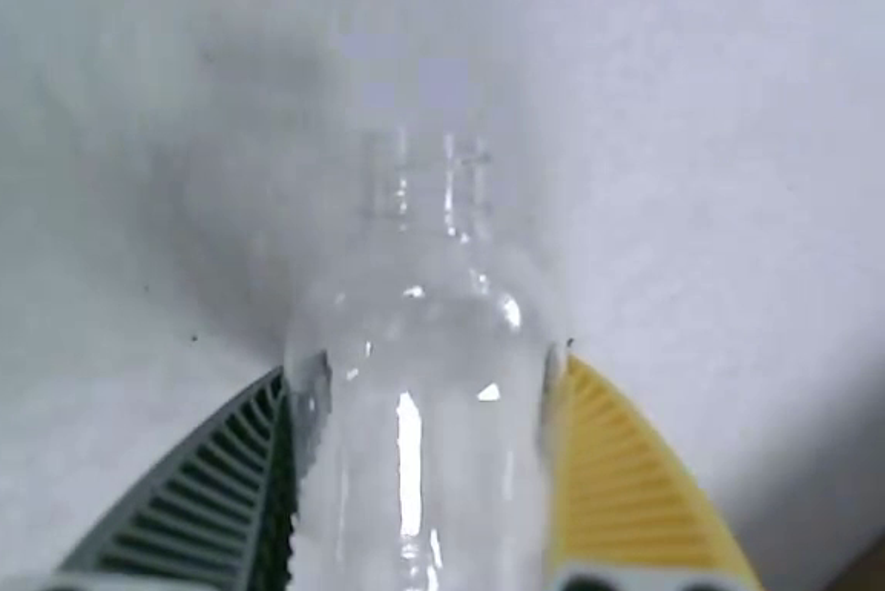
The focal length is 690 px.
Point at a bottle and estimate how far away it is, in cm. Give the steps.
Location: (422, 352)
Opposite edges: (286, 365), (562, 365)
Apparent span = 562 - 286 = 276 px
Real span ≈ 5.7 cm
Distance = focal length · real span / apparent span = 690 · 5.7 / 276 = 14.2 cm
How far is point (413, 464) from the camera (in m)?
0.138
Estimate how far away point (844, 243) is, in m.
0.148
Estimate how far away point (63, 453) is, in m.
0.122
